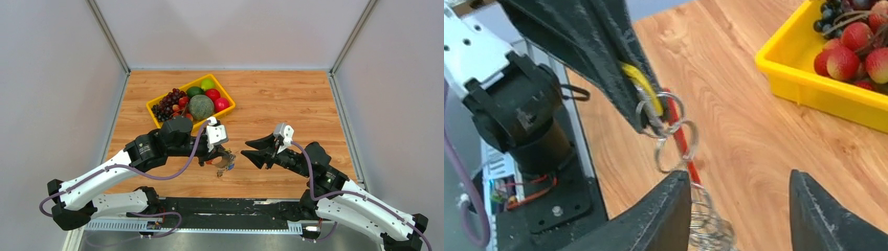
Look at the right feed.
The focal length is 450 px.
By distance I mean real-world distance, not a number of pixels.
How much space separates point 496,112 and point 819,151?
33.9 centimetres

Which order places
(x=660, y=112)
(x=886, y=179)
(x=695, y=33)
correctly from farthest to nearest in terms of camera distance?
(x=695, y=33), (x=886, y=179), (x=660, y=112)

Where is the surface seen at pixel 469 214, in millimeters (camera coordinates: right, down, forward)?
(-223, 104, 563)

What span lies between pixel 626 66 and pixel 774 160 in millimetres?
361

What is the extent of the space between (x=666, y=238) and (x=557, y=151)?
18.31 inches

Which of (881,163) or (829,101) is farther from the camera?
(829,101)

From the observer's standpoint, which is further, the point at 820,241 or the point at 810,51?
the point at 810,51

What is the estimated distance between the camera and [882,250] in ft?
0.25

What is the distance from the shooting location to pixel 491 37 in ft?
1.54

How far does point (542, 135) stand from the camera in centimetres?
52.4

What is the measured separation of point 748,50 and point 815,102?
6.25 inches

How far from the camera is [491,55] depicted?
0.47 meters

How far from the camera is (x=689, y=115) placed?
588 mm

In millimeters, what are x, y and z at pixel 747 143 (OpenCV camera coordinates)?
(98, 22, 531)

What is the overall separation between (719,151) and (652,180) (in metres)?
0.08

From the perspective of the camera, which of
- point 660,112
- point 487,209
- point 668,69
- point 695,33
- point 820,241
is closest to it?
point 820,241

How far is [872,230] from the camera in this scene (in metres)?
0.09

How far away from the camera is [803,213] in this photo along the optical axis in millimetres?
106

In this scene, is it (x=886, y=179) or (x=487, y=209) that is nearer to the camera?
(x=886, y=179)

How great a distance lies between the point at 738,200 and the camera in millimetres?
480

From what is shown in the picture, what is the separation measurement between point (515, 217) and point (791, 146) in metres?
0.32

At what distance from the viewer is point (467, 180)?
59.6 cm

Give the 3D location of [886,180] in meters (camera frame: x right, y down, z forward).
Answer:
(0.233, 0.058, 0.445)
